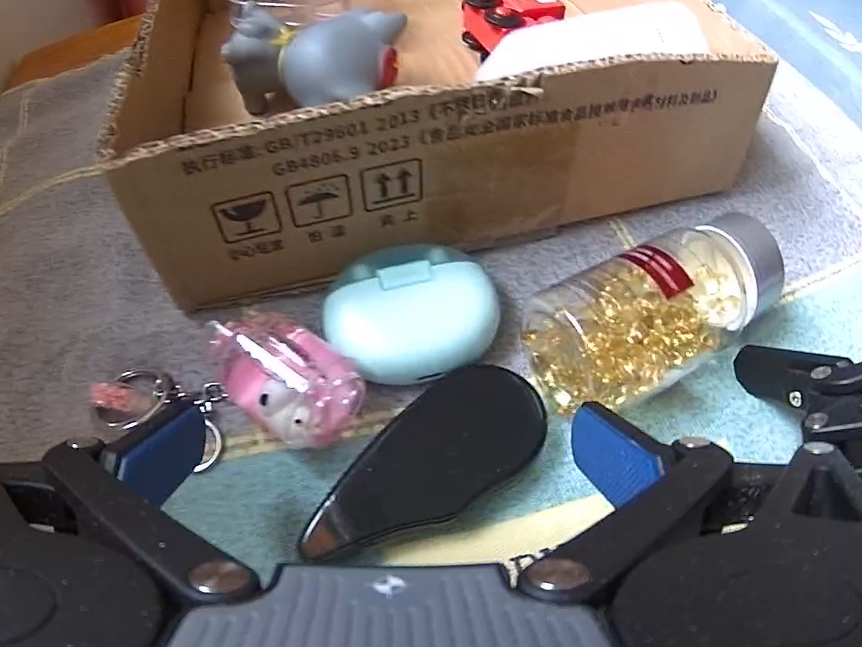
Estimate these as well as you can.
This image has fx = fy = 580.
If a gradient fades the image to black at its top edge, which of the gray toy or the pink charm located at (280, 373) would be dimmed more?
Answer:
The gray toy
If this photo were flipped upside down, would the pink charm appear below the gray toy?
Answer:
No
